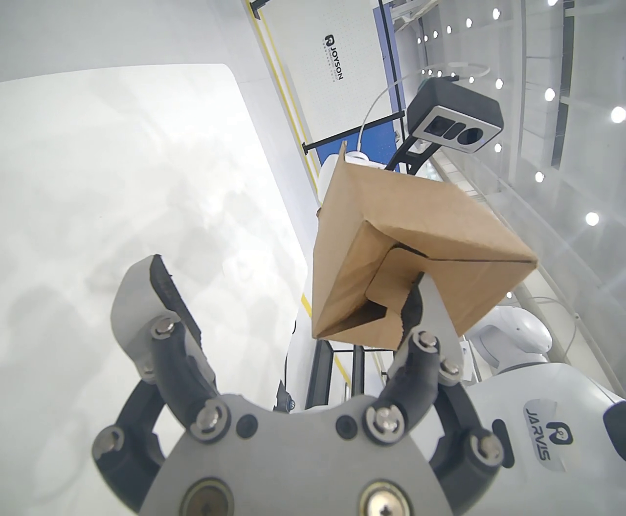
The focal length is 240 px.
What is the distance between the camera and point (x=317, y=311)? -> About 13.8 centimetres
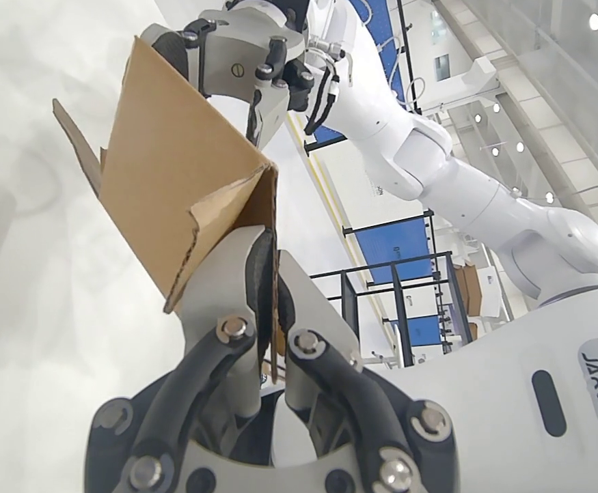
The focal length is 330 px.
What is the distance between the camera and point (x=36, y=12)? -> About 28.1 centimetres
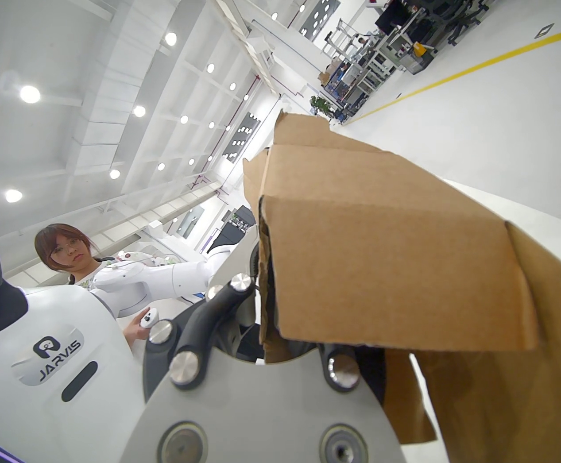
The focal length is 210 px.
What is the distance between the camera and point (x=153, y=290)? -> About 53.4 centimetres
